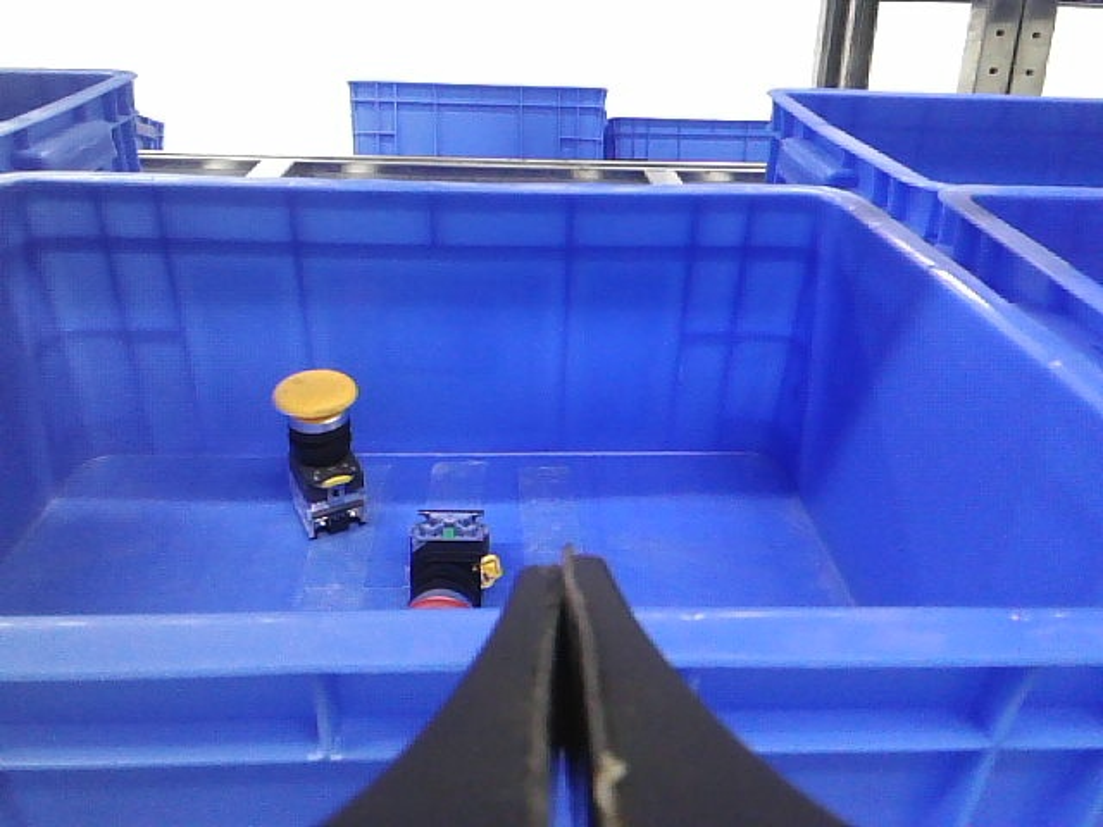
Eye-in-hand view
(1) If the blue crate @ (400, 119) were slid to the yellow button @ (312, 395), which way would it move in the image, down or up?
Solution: Down.
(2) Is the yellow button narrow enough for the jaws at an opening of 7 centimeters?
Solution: Yes.
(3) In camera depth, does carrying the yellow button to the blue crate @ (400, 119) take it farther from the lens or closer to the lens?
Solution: Farther.
